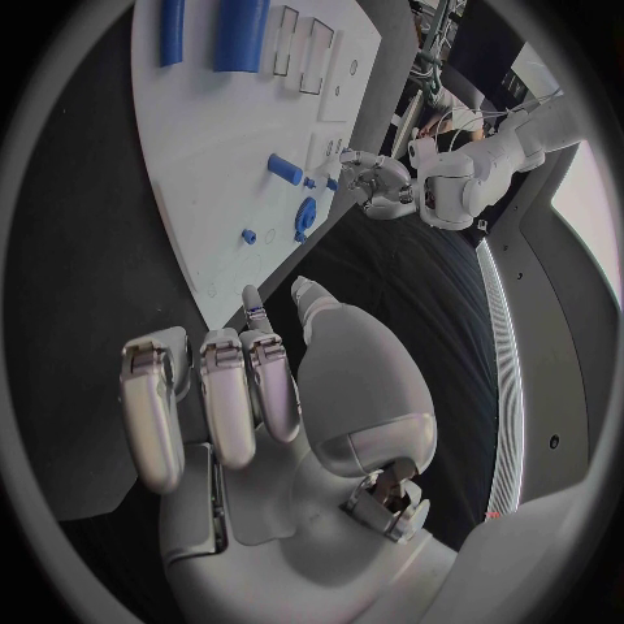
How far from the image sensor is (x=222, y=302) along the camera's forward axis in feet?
0.794

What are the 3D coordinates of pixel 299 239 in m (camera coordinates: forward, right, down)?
(0.351, -0.015, -0.120)

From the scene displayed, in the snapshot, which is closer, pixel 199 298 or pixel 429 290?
pixel 199 298

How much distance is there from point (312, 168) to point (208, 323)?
0.829ft

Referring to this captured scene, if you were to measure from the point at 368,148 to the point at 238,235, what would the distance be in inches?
20.38

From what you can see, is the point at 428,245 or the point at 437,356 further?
the point at 428,245

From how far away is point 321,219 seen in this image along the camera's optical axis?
43.8 centimetres

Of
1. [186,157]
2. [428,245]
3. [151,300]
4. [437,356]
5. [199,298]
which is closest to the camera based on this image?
[186,157]

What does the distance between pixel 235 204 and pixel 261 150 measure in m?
0.052

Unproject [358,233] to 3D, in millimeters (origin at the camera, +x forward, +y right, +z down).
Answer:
(1077, 336, -414)

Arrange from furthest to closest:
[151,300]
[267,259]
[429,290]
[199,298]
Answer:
1. [429,290]
2. [267,259]
3. [199,298]
4. [151,300]

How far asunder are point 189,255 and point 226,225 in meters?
0.046

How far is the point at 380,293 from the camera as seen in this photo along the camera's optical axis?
0.912m

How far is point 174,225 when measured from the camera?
0.107 meters

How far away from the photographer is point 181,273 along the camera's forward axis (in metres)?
0.158

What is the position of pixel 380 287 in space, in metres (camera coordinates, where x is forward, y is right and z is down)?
(0.929, 0.411, -0.109)

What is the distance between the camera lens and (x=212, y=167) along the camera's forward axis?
0.111 m

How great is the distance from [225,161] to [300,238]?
0.238m

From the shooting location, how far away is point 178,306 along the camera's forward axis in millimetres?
175

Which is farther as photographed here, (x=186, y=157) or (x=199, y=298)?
(x=199, y=298)

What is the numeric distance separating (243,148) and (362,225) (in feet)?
3.817

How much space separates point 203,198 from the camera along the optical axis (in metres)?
0.119

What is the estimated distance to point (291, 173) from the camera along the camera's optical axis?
0.152 meters
